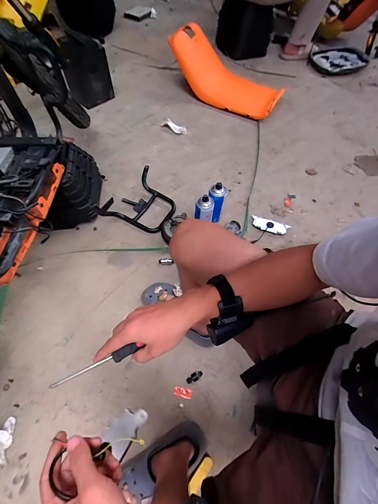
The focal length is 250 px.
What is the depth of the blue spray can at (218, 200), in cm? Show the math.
Edge pixels: (221, 183), (211, 221)
Actual span ≈ 14.9 cm
Span in the image = √((221 − 211)² + (221 − 183)²) = 39 px
Depth = focal length × actual span ÷ span in the image = 250 × 14.9 ÷ 39 = 95.5 cm
